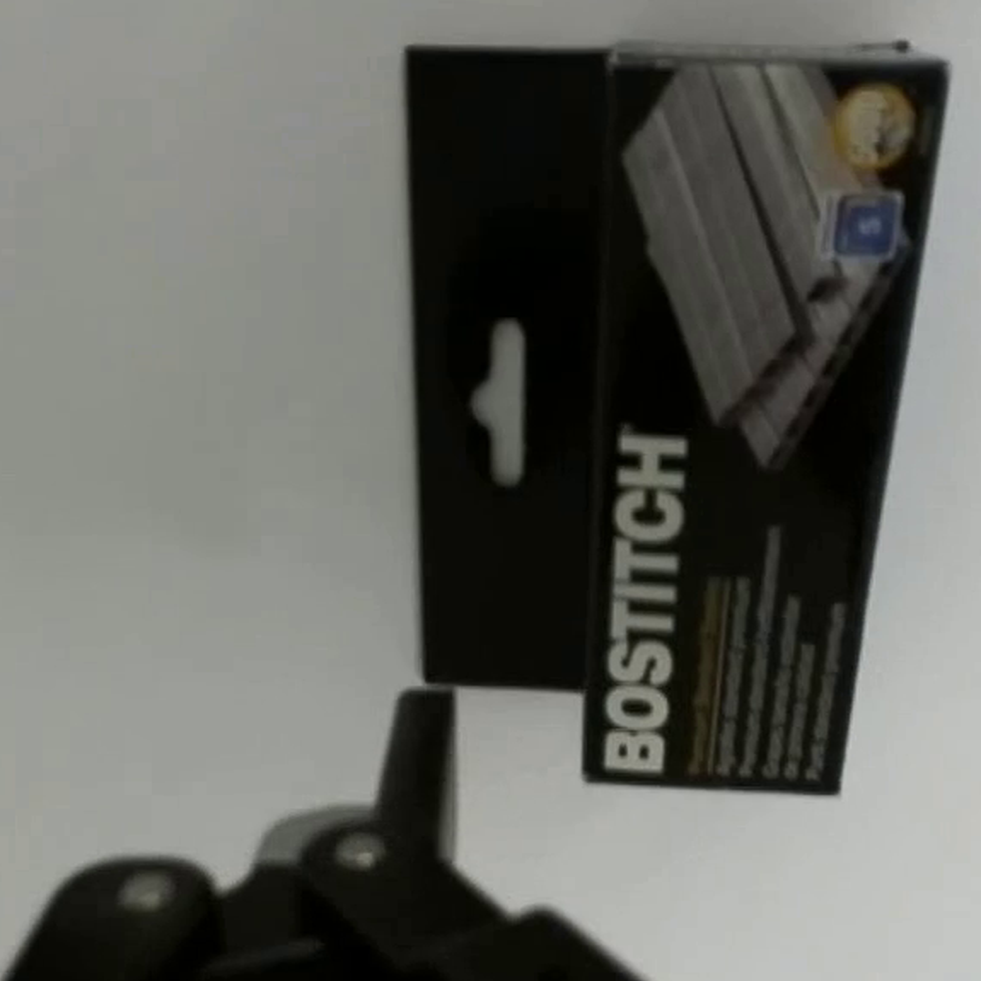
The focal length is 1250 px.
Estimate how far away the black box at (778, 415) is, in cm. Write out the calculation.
Real span ~ 4.0 cm
Endpoints: (598, 408), (893, 421)
Apparent span = sqrt((893 - 598)**2 + (421 - 408)**2) = 295 px
Depth = focal length * real span / apparent span = 1250 * 4.0 / 295 = 16.9 cm
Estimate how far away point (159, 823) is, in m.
0.26
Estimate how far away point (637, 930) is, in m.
0.26
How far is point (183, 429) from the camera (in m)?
0.22
